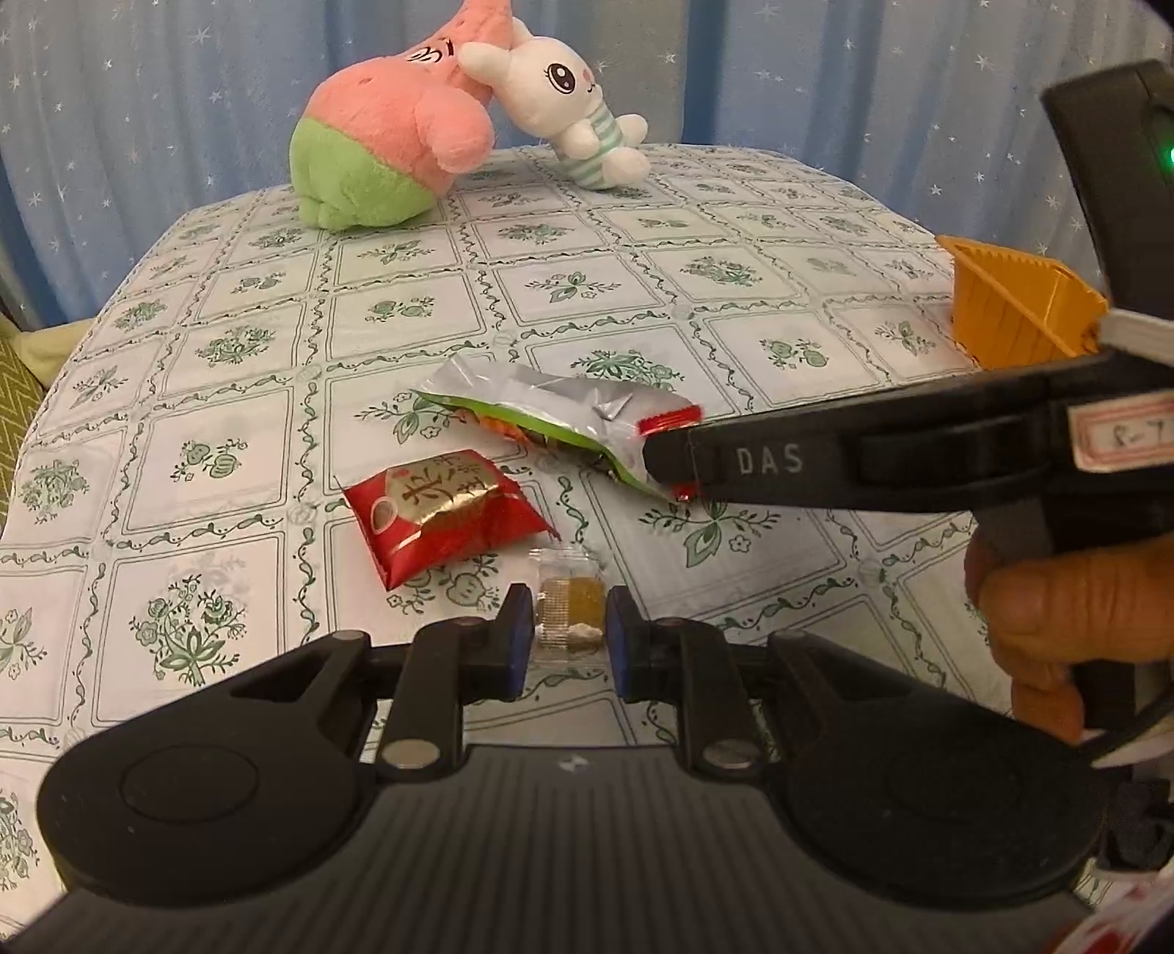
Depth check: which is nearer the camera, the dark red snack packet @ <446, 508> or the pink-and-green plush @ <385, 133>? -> the dark red snack packet
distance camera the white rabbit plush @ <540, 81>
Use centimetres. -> 34.9 centimetres
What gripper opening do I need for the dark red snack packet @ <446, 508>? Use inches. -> 1.4 inches
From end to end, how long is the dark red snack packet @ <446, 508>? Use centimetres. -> 5.2 centimetres
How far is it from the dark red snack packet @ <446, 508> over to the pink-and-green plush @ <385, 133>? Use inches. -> 11.4 inches
